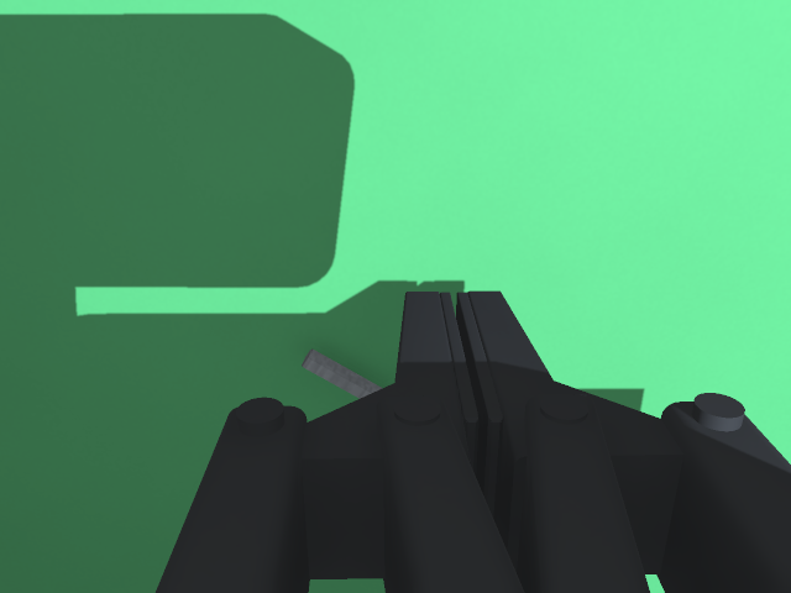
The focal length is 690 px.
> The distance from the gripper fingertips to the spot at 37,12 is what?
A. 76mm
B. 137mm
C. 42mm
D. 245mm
A
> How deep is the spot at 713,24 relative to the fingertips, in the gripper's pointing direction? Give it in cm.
1.1cm
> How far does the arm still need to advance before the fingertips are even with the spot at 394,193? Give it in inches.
0.5in
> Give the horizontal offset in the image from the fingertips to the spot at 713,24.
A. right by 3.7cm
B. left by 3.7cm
A
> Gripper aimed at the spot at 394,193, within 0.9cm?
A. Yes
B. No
B
